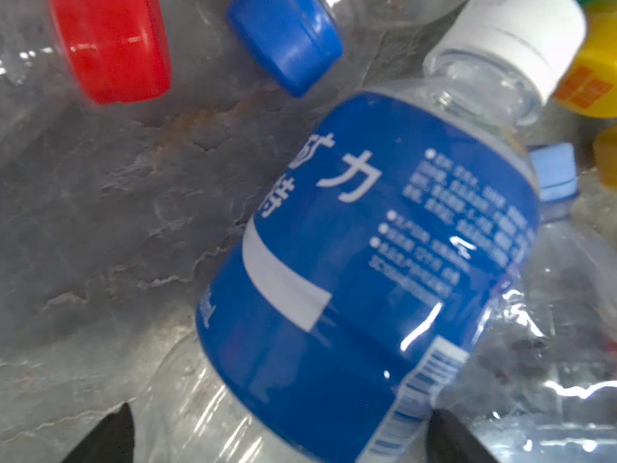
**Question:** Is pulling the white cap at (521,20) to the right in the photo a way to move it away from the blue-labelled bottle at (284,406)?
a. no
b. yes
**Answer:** b. yes

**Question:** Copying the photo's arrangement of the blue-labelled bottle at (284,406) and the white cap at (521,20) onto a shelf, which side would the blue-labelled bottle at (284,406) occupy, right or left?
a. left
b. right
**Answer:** a. left

